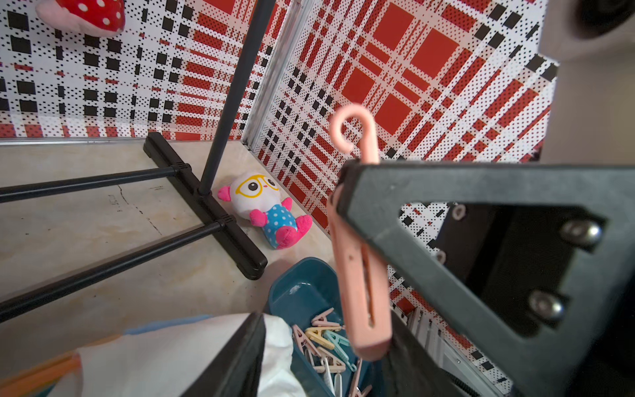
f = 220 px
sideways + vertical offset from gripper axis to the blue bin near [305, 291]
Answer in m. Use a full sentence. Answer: The alignment correction needed for the blue bin near [305, 291] in gripper coordinates is 0.031 meters to the left and 0.282 meters down.
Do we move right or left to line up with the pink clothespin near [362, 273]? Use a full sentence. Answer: To grasp the pink clothespin near [362, 273], the jaws have to slide right.
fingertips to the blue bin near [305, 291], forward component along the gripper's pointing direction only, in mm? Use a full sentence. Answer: The gripper's remaining advance to be level with the blue bin near [305, 291] is 263 millimeters.
